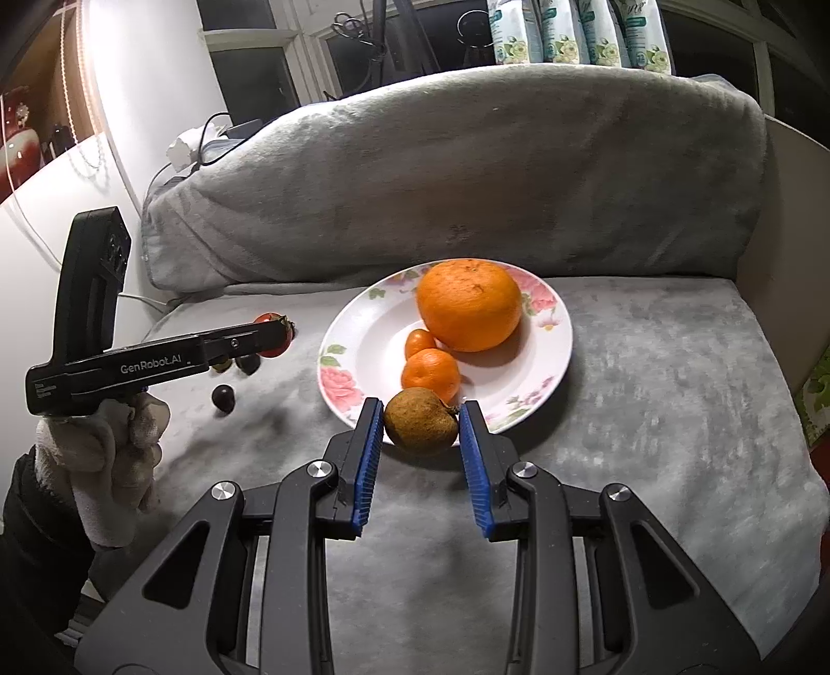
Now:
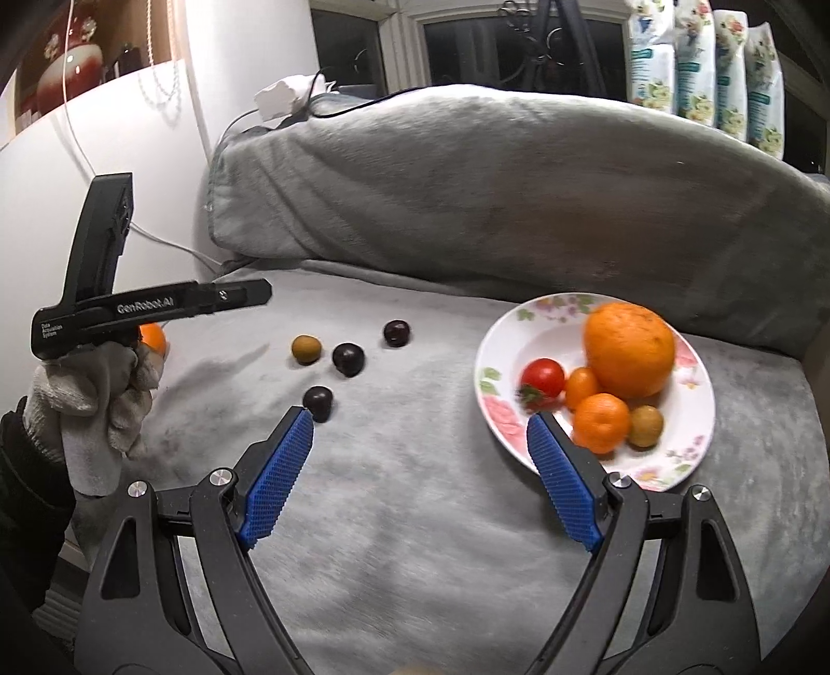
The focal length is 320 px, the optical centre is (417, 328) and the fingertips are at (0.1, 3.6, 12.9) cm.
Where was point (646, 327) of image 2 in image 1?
[466, 278]
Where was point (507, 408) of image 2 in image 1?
[345, 376]
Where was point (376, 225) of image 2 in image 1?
[263, 245]
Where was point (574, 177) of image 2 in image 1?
[394, 159]
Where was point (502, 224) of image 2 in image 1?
[348, 218]
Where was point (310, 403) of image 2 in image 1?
[218, 400]
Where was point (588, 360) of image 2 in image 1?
[424, 321]
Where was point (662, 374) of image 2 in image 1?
[498, 320]
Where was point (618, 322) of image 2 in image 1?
[436, 279]
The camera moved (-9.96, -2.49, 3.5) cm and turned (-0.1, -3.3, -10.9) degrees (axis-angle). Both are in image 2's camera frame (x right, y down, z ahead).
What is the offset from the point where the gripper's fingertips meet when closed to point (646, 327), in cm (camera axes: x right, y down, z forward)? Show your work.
Match in image 1: (466, 278)
Lens distortion: too large to triangulate
Estimated depth ≈ 16.8 cm
Right of the camera ≈ 14.8 cm
Down from the camera ≈ 0.0 cm
From the fingertips = (right, down, depth) - fingertips = (14.8, 0.0, 16.8) - (0.1, 3.6, 12.9) = (14.7, -3.6, 3.9) cm
Between the fingers? no
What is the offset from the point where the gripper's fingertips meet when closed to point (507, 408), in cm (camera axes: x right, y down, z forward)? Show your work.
Match in image 1: (345, 376)
Lens distortion: small
With the camera's turn undone = (345, 376) rotated by (0.1, 3.3, 10.9) degrees = (356, 362)
Parallax in x = 356 - 507 = -151 px
Pixels from centre = 356 - 417 = -61 px
Depth = (focal length × move right - pixels from centre × move ahead) / parallax = (320 × (-9.96) - (-61) × 3.5) / (-151) = (-3187.2 - (-213.5)) / (-151) = -2973.7 / (-151) = 19.7 cm
Right of the camera ≈ 5.8 cm
Down from the camera ≈ 5.2 cm
From the fingertips = (right, down, depth) - fingertips = (5.8, 5.2, 19.7) - (0.1, 3.6, 12.9) = (5.7, 1.6, 6.8) cm
Between the fingers? no
